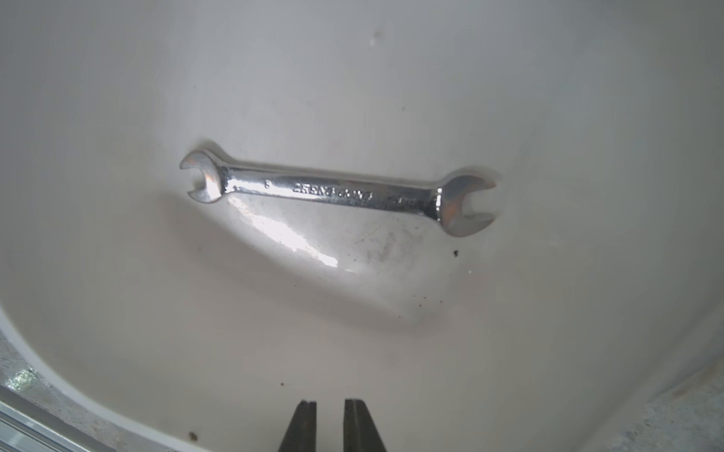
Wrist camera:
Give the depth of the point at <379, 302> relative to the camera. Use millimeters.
around 141 millimeters
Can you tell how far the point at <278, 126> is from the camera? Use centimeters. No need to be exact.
around 11 centimeters
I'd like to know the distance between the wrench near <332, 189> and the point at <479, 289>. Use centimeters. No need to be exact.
around 8 centimeters
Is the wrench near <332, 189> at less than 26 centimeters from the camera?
yep
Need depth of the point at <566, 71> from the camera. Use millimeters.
around 104 millimeters
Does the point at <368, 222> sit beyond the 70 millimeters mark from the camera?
yep
